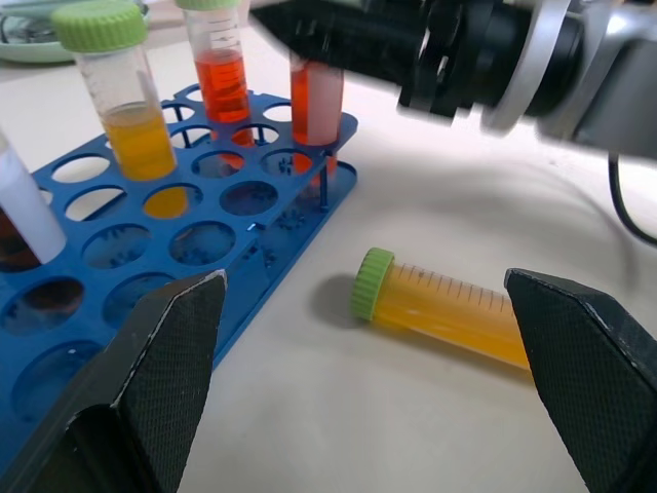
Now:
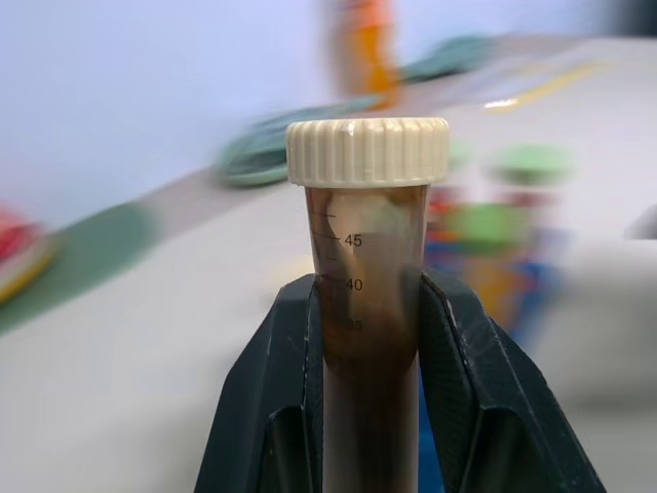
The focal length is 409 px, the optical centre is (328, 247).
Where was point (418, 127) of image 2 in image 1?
moved
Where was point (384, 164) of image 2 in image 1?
moved
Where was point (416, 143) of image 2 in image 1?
moved
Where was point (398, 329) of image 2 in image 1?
moved
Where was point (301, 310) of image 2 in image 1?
on the gripper
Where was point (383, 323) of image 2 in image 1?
moved
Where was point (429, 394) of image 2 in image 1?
on the gripper
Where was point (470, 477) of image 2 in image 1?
on the gripper
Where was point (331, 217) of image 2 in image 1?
moved
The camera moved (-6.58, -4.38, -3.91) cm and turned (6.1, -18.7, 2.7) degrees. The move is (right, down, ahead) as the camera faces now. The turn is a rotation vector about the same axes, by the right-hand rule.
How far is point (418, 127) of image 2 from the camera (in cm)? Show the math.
Same point in image 1: it moved, so can't triangulate
Depth by eye ≈ 7.4 cm
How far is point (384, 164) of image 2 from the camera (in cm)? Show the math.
Same point in image 1: it moved, so can't triangulate
Depth by eye ≈ 7.4 cm
